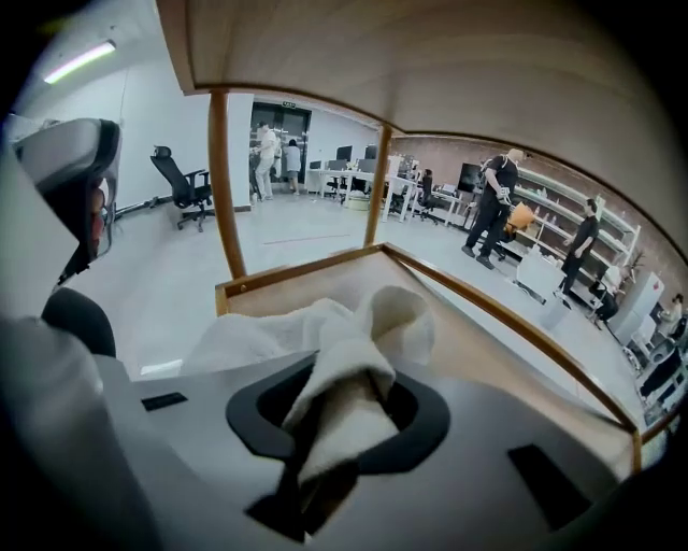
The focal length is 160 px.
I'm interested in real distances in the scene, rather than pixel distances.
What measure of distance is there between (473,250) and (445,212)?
233.5cm

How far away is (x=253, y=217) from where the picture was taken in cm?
203.5

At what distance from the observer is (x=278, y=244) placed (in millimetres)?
1391

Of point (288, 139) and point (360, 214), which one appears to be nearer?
point (360, 214)

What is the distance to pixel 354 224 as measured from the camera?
2259 mm

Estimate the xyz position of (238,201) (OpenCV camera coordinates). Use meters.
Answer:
(-1.721, -1.163, 2.242)

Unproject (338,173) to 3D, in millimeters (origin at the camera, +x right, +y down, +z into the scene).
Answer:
(-135, -2307, 3417)

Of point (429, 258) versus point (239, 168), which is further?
point (239, 168)

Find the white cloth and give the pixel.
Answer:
[355,345]

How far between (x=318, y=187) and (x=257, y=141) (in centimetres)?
238.4

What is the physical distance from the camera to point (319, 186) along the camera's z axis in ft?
16.345

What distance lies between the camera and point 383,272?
0.258m

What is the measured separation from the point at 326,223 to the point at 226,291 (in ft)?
6.802

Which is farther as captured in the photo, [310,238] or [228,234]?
[310,238]

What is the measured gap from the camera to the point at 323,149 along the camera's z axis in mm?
4293

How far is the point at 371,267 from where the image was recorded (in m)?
0.266

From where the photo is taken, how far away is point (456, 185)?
3.544 m

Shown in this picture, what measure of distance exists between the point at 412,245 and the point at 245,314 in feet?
6.616
